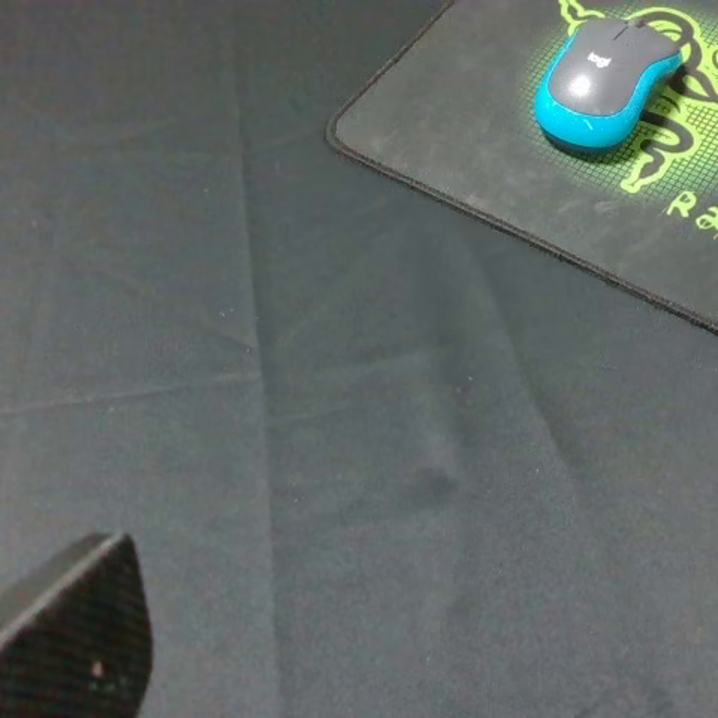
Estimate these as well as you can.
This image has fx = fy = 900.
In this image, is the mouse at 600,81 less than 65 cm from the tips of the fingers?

Yes.

